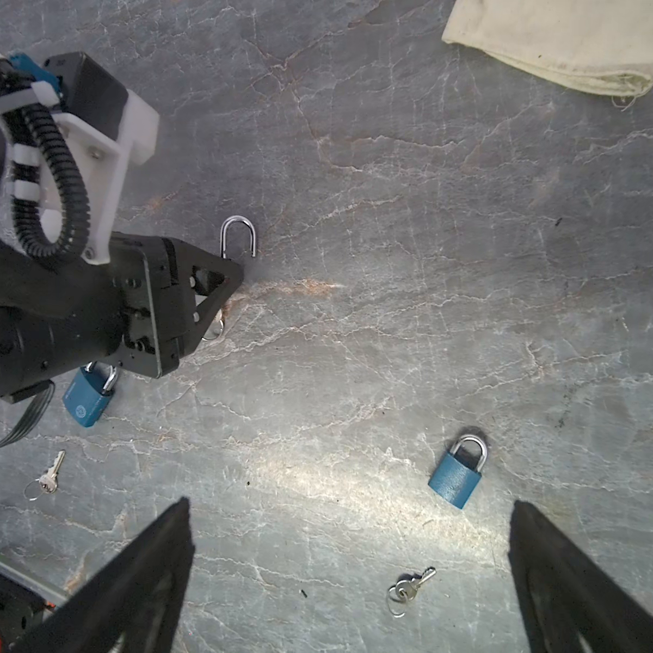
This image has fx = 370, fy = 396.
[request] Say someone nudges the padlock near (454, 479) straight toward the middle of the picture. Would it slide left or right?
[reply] Left.
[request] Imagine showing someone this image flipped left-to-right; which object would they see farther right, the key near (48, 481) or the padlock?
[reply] The key.
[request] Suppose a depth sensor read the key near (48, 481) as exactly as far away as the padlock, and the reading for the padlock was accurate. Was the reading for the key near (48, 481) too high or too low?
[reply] Too low.
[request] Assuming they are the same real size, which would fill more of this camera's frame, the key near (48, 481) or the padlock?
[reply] The padlock.
